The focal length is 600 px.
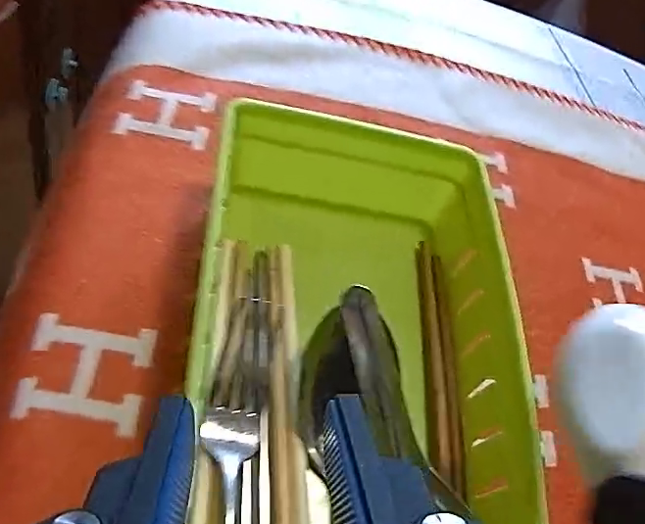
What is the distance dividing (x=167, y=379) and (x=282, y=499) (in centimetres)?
6.1

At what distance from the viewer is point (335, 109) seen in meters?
0.336

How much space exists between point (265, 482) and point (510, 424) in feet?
0.289

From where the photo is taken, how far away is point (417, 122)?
351 millimetres

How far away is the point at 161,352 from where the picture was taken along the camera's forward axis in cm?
21.9

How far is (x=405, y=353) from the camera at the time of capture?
251 millimetres

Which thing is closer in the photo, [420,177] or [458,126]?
[420,177]

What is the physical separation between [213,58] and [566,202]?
0.749 ft

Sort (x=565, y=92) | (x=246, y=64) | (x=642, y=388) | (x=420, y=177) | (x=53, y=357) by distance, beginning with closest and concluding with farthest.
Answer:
(x=642, y=388) → (x=53, y=357) → (x=420, y=177) → (x=246, y=64) → (x=565, y=92)

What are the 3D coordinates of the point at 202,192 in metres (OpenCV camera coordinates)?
(-0.055, -0.032, 0.271)

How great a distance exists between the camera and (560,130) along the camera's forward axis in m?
0.397

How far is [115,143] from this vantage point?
27.4 centimetres

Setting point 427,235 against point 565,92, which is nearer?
point 427,235

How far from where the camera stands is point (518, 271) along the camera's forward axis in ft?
0.986

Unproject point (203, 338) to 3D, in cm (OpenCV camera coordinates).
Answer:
(-3.5, 2.3, 17.6)

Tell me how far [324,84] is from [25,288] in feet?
0.687

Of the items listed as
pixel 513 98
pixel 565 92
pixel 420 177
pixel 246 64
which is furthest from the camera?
pixel 565 92

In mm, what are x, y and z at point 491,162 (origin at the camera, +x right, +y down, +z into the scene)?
(102, -59, 348)

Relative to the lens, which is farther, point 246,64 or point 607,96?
point 607,96

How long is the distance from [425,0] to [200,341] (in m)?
0.405

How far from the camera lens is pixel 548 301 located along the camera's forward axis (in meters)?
0.295

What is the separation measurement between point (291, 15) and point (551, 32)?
0.892ft

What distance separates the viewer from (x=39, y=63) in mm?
520
